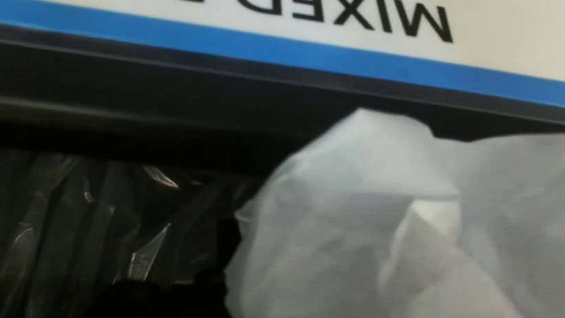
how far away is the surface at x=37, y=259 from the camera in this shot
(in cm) 45
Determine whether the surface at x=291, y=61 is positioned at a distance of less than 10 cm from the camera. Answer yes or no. No
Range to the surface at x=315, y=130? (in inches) 5
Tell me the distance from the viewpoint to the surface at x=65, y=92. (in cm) 12
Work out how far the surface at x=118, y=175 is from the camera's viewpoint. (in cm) 52
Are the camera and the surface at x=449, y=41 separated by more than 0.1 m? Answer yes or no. Yes
